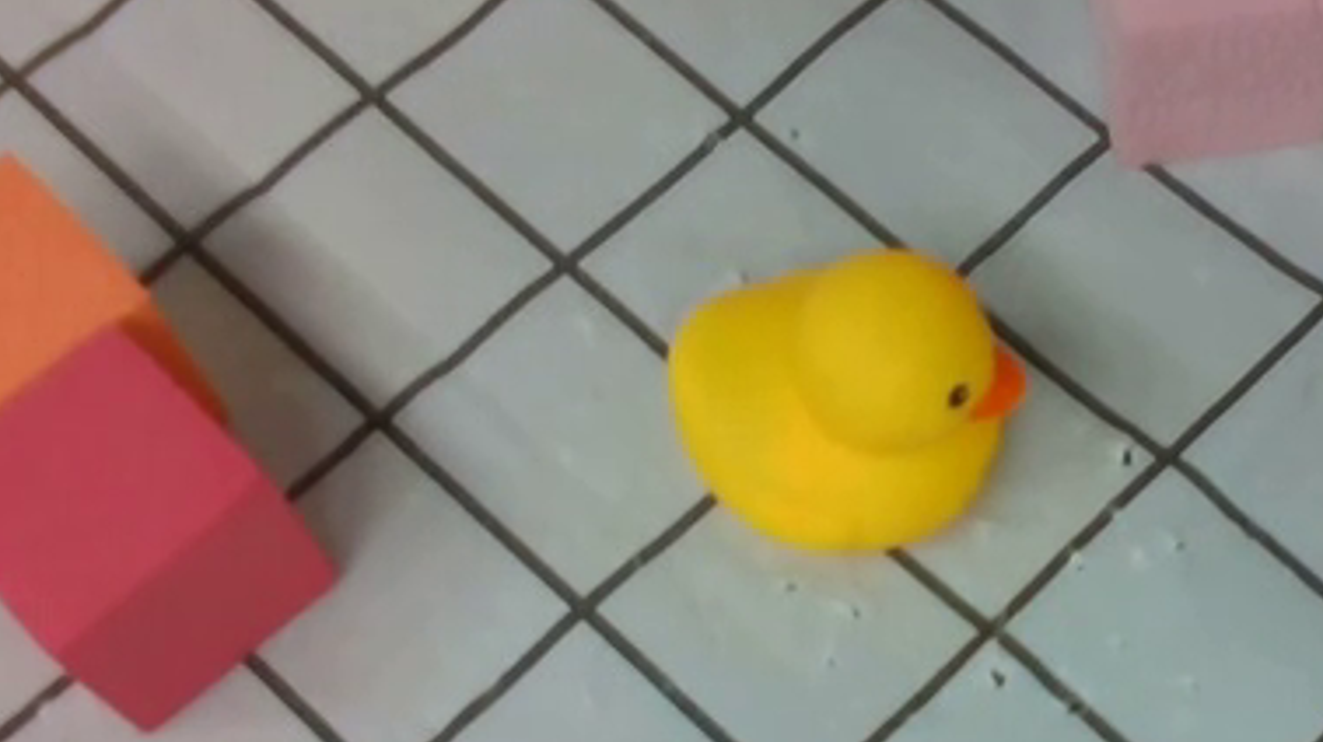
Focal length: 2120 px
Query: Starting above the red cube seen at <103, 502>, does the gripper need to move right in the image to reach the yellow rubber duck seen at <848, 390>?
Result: yes
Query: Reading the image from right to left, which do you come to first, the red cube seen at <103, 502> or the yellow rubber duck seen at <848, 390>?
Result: the yellow rubber duck
